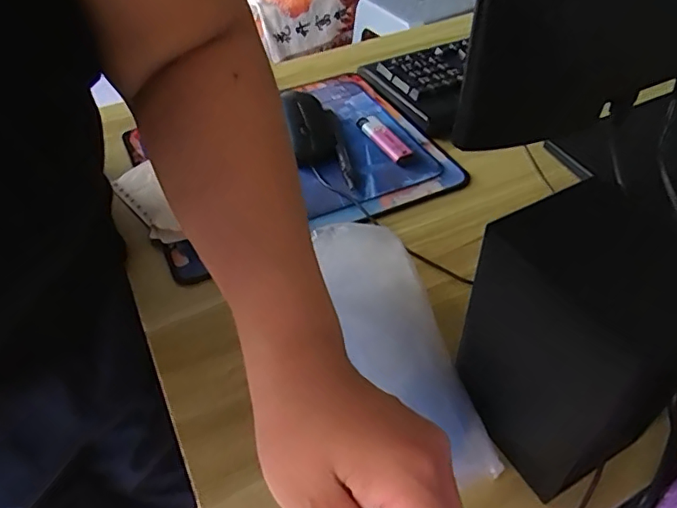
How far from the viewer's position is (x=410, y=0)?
1.45m

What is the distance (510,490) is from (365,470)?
0.16 metres

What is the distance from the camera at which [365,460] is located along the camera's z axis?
19.2 cm

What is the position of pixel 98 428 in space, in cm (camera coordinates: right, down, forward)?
(-20.7, 15.0, 46.2)

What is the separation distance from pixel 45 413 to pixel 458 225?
1.211 ft

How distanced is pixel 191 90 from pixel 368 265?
6.47 inches

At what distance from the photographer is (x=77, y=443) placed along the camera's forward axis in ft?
1.48

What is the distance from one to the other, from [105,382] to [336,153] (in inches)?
11.36

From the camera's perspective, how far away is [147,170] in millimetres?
515

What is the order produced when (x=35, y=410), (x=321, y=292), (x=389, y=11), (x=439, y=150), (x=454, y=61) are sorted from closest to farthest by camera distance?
(x=321, y=292), (x=35, y=410), (x=439, y=150), (x=454, y=61), (x=389, y=11)

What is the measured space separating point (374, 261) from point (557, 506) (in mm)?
184

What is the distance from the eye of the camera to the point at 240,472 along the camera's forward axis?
0.33 m

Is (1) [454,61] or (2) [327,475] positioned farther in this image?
(1) [454,61]

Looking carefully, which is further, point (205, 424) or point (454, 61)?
point (454, 61)

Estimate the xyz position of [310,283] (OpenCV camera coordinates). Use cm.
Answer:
(-1.3, 1.4, 25.1)

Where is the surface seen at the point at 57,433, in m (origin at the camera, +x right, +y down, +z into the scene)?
(-0.228, 0.146, 0.436)

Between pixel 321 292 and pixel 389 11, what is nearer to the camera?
pixel 321 292

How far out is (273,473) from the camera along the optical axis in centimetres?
20.8

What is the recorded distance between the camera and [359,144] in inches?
21.71

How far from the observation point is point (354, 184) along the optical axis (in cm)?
49.8

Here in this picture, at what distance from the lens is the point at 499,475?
31.8 cm

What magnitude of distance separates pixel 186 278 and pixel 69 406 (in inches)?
5.50

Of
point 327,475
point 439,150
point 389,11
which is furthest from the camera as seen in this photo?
point 389,11
